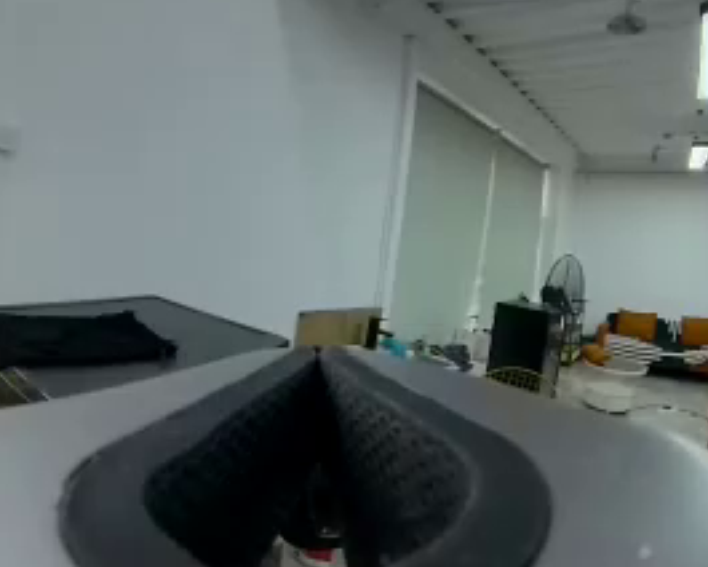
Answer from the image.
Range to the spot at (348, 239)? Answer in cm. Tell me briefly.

About 222 centimeters.

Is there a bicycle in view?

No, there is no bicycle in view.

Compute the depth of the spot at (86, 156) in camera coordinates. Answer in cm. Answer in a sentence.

It's about 114 centimeters away.

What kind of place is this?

It is an indoor room with white walls and a white ceiling.

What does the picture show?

A wide view past a grey gripper shows a white-walled room with a black cloth on a dark table at left, and a standing fan and a dark sofa with orange cushions in the background.

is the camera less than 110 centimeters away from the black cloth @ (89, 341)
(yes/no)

yes

